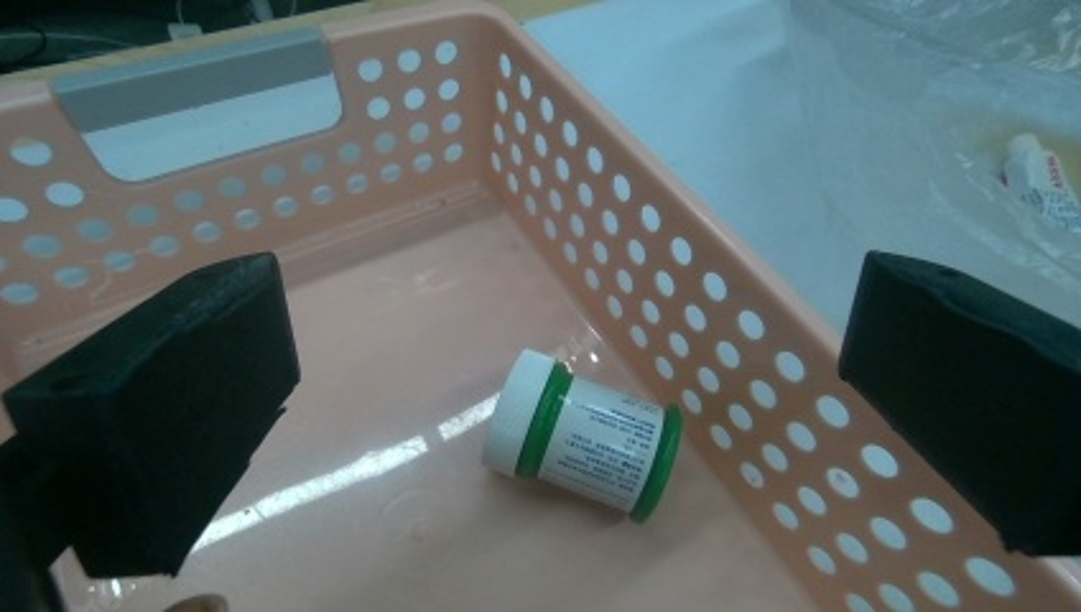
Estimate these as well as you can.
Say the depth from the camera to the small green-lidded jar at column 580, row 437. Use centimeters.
16.3 centimetres from the camera.
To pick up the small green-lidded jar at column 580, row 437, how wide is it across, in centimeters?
I'd say 3.2 centimetres.
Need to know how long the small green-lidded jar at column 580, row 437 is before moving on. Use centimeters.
Somewhere around 5.3 centimetres.
